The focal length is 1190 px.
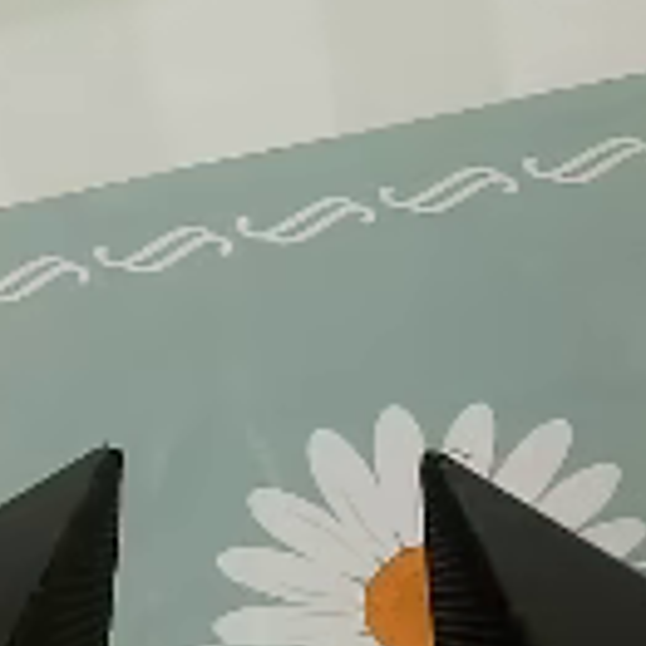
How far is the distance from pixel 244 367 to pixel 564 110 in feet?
0.32

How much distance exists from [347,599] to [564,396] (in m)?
0.08

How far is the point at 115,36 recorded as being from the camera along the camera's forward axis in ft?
0.86

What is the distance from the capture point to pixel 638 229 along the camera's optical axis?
0.948ft

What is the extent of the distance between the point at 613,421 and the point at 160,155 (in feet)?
0.44

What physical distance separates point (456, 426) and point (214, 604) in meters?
0.08

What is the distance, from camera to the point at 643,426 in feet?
1.01

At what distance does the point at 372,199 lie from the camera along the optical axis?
28.1 cm

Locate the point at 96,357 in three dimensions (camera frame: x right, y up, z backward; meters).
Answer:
(-0.056, -0.008, -0.289)

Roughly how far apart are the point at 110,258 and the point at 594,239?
116mm

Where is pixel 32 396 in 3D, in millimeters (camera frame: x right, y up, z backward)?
(-72, -18, -291)

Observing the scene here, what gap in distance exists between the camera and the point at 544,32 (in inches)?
10.64

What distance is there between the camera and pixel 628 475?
313 mm

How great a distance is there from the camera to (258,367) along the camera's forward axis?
0.29 metres

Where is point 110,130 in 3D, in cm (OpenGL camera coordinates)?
(-4.9, 4.4, -27.0)

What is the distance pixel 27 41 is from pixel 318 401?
111 millimetres

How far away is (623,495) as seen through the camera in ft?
1.03

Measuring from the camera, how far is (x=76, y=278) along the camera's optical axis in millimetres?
282
